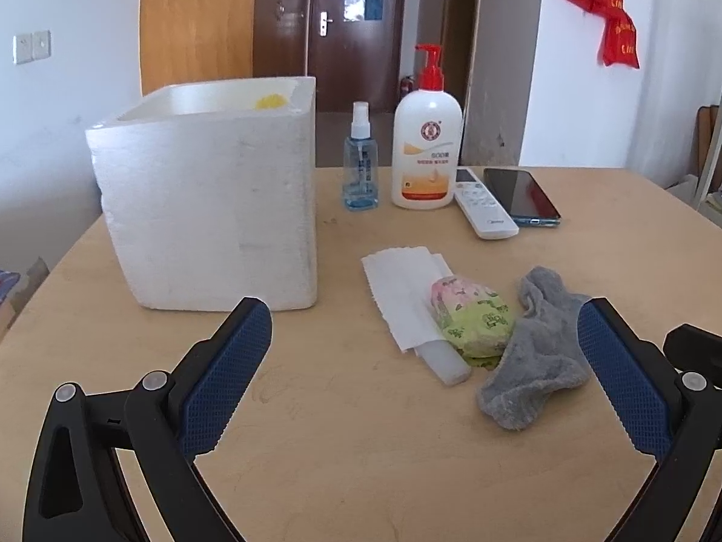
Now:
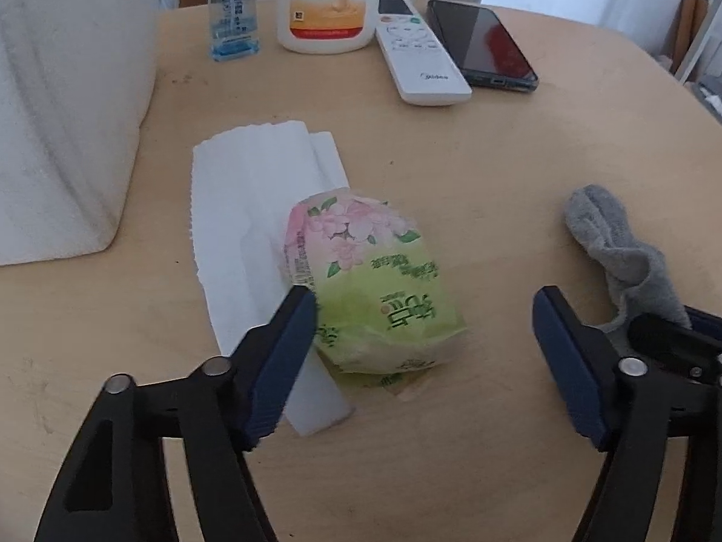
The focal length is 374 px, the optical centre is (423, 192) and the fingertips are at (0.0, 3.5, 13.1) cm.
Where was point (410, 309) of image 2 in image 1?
[497, 320]
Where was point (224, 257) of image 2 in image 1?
[399, 305]
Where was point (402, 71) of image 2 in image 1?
[476, 219]
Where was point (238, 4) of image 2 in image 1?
[368, 174]
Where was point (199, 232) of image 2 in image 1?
[380, 296]
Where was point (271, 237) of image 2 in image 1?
[422, 297]
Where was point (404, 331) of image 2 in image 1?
[494, 329]
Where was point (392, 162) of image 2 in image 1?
[476, 269]
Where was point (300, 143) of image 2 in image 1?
[428, 258]
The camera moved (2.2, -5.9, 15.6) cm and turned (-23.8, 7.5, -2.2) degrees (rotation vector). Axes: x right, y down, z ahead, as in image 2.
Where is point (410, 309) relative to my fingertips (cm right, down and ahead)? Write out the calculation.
Match in image 1: (497, 320)
Lens distortion: small
Without the rotation = (497, 320) rotated by (23.8, -7.5, 2.2) degrees = (442, 161)
Parallax in y = 161 − 309 = -148 px
Pixels from centre = 161 − 192 = -31 px
Depth = (focal length × move down − pixels from centre × move ahead) ÷ parallax = (374 × (-5.9) − (-31) × 15.6) ÷ (-148) = (-2206.6 − (-483.6)) ÷ (-148) = -1723 ÷ (-148) = 11.6 cm
Right of the camera = (x − centre x) × depth ÷ focal length = (410 − 423) × 11.6 ÷ 374 = -0.4 cm
Down from the camera = (y − centre y) × depth ÷ focal length = (309 − 192) × 11.6 ÷ 374 = 3.6 cm
From the fingertips = (right, down, depth) − fingertips = (-0.4, 3.6, 11.6) − (0.0, 3.5, 13.1) = (-0.4, 0.1, -1.5) cm
Would closing now pinch that exact spot? yes
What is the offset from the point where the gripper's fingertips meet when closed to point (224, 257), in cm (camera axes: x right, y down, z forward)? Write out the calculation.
Match in image 1: (399, 305)
Lens distortion: too large to triangulate
Depth by eye ≈ 13.6 cm
Right of the camera ≈ -8.2 cm
Down from the camera ≈ 2.7 cm
From the fingertips = (right, down, depth) − fingertips = (-8.2, 2.7, 13.6) − (0.0, 3.5, 13.1) = (-8.2, -0.8, 0.5) cm
Would closing now pinch that exact spot? no
